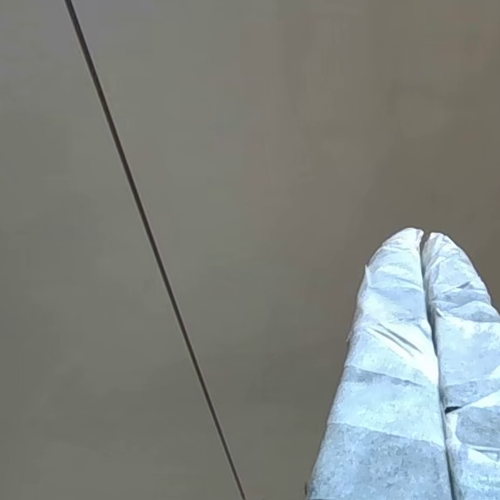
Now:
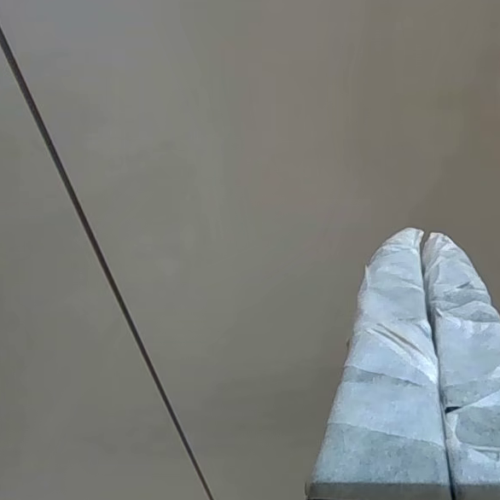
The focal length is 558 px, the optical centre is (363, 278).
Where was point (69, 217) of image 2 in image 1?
[106, 148]
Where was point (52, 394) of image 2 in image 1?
[83, 320]
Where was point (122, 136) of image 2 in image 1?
[153, 76]
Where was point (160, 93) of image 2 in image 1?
[186, 38]
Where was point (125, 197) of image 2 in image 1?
[153, 132]
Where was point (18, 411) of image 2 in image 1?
[53, 336]
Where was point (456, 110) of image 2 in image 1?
[436, 61]
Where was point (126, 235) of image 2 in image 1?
[153, 168]
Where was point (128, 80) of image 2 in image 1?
[160, 26]
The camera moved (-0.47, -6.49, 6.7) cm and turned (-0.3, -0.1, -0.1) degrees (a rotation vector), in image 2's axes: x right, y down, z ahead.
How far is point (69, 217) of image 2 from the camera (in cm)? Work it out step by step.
Match in image 1: (106, 148)
Lens distortion: small
Corrected for the turn = (106, 148) rotated by (0.3, 0.1, 0.1) degrees = (107, 145)
Disparity in y = 145 - 217 = -72 px
Pixels from centre = 145 - 278 = -133 px
Depth = (focal length × move down - pixels from centre × move ahead) / disparity = (558 × (-6.49) - (-133) × 6.7) / (-72) = (-3621.42 - (-891.1)) / (-72) = -2730.32 / (-72) = 37.9 cm
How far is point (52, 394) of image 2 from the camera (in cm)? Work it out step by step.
Match in image 1: (83, 320)
Lens distortion: small
Corrected for the turn = (83, 320) rotated by (0.3, 0.1, 0.1) degrees = (84, 317)
Disparity in y = 317 - 394 = -77 px
Pixels from centre = 317 - 278 = 39 px
Depth = (focal length × move down - pixels from centre × move ahead) / disparity = (558 × (-6.49) - 39 × 6.7) / (-77) = (-3621.42 - 261.3) / (-77) = -3882.72 / (-77) = 50.4 cm
